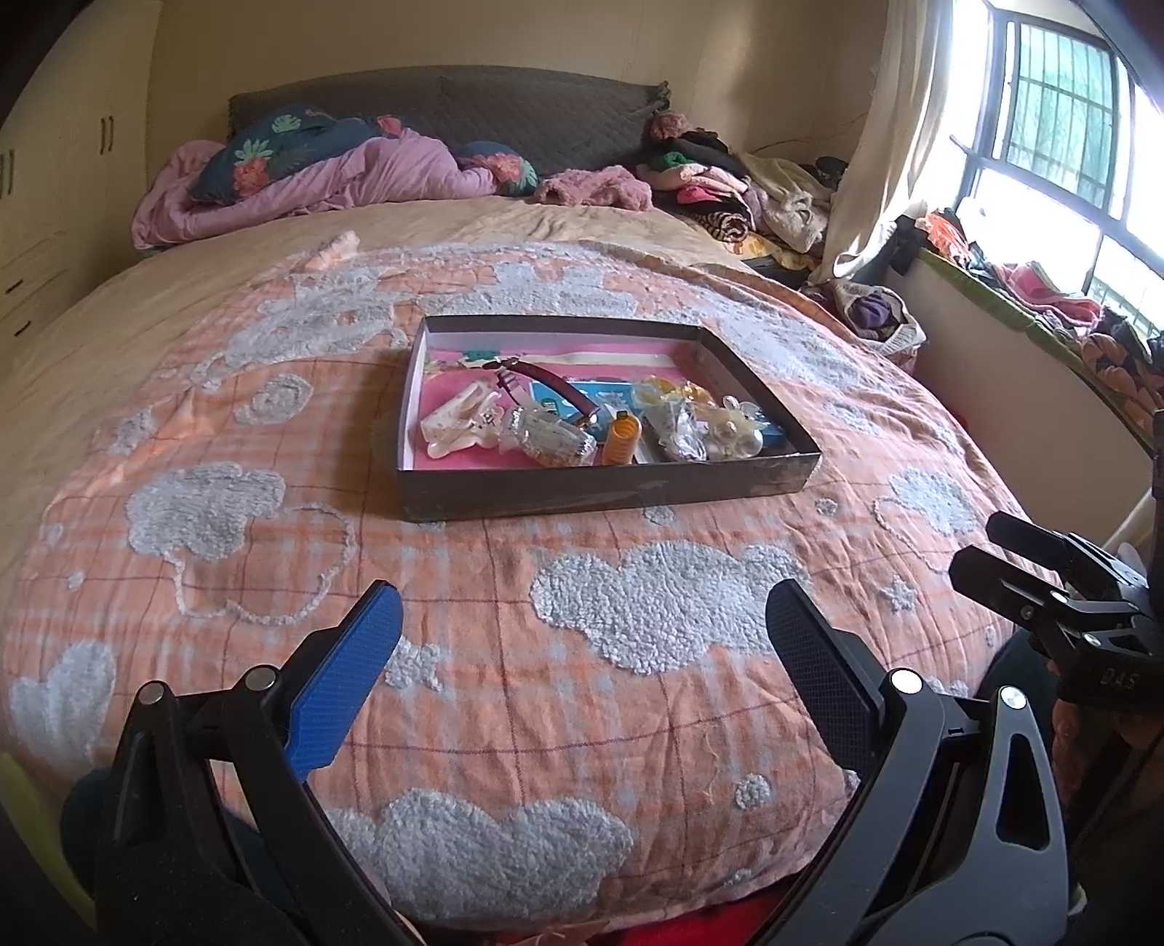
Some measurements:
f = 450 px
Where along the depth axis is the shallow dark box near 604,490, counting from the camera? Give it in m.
Close to 0.275 meters.
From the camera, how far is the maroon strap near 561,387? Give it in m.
Maybe 0.319 meters.
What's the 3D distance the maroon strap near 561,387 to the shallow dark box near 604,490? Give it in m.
Around 0.088 meters, point to point.
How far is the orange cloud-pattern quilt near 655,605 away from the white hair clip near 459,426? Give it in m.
Somewhere around 0.168 meters.
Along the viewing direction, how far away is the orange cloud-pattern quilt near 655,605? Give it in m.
Its depth is about 0.243 meters.
